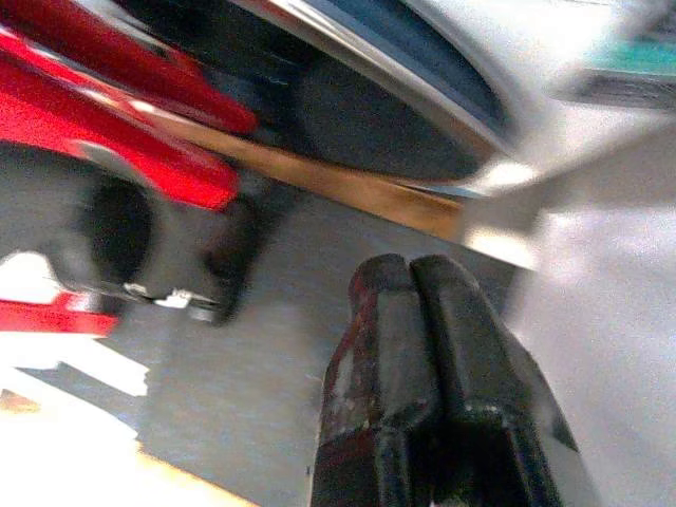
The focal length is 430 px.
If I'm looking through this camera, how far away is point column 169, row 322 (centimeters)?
Point column 169, row 322 lies at roughly 70.9 centimeters from the camera.
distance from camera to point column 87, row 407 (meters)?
Looking through the camera, point column 87, row 407 is about 0.738 meters away.
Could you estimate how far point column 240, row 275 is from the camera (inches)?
Along the camera's viewing axis, point column 240, row 275 is 27.2 inches out.
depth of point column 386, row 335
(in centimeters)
In camera coordinates, point column 386, row 335 has a depth of 6.4 centimeters.
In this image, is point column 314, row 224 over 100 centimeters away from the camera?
no
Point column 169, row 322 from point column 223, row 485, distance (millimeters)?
From point column 169, row 322 to point column 223, row 485 it is 284 millimeters.
